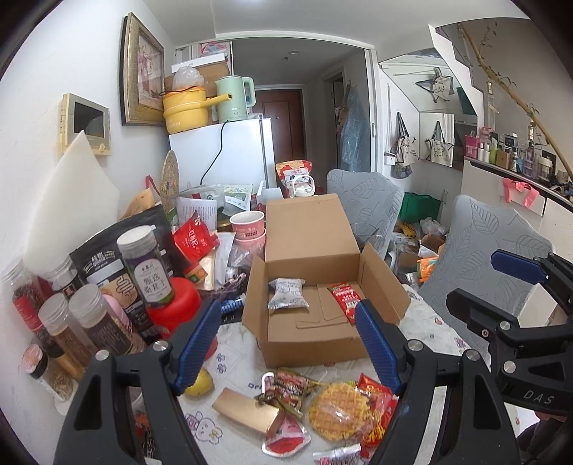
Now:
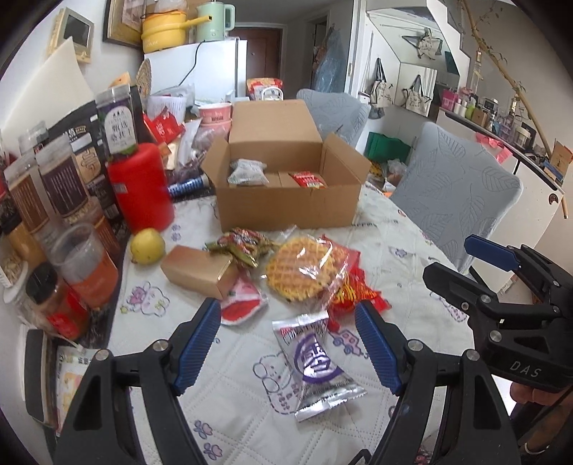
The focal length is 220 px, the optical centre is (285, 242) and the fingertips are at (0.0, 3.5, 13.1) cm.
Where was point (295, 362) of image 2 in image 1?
out of view
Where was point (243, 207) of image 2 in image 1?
[285, 352]
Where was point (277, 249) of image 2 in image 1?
[319, 390]
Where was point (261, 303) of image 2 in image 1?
[304, 442]
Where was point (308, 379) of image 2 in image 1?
out of view
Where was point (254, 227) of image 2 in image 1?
[296, 365]
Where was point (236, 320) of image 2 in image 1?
[283, 453]
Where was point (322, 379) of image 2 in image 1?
out of view
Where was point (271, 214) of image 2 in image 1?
[313, 357]
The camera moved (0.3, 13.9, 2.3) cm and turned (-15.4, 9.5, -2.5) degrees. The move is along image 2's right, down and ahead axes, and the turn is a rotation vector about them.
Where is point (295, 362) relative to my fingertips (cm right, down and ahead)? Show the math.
Match in image 1: out of view, so can't triangulate
Depth: about 18.9 cm
Right of the camera: about 0.9 cm
Down from the camera: about 11.6 cm
Offset = (right, down, depth) - fingertips = (0.9, 11.6, 18.9) - (0.0, 3.5, 13.1) = (0.9, 8.1, 5.8) cm
Between the fingers? no
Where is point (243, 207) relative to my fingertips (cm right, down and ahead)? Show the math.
Match in image 1: (285, 352)
Lens distortion: too large to triangulate
Depth: about 32.7 cm
Right of the camera: about -6.4 cm
Down from the camera: about -5.3 cm
Offset = (right, down, depth) - fingertips = (-6.4, -5.3, 32.7) - (0.0, 3.5, 13.1) = (-6.4, -8.8, 19.6) cm
Between the fingers? no
